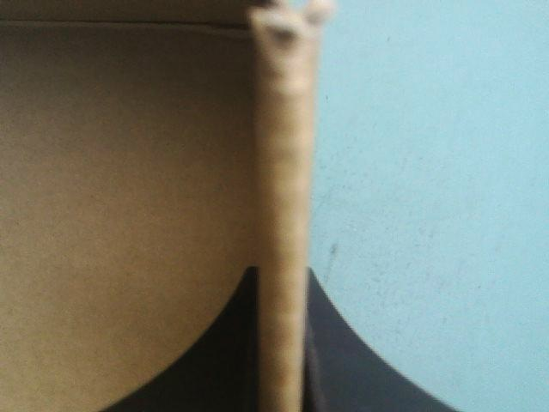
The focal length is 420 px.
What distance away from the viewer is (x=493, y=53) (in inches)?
16.53

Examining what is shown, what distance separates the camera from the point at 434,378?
14.56 inches

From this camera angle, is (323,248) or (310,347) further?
(323,248)

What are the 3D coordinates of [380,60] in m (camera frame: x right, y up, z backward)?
(0.104, 0.144, -0.414)

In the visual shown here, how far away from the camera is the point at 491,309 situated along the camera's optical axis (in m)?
0.381

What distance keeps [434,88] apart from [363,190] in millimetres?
126

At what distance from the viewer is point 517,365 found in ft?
1.227

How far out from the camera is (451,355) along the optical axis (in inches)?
14.70

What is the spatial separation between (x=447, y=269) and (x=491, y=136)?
0.449 feet

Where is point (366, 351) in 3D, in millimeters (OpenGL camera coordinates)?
(17, -26, -79)

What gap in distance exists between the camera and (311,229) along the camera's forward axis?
0.386 metres

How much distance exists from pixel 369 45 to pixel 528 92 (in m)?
0.161

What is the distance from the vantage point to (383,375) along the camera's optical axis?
0.072 m

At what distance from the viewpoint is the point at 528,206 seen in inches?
15.64

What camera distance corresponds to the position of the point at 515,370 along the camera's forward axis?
373mm

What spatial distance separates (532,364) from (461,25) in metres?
0.323

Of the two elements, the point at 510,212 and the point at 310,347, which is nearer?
the point at 310,347

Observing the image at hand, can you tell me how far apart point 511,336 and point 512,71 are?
25.1 cm

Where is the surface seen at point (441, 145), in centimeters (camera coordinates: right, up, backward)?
(15.8, 5.8, -40.4)

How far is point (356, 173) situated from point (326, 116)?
0.063 metres

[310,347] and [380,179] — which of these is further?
[380,179]
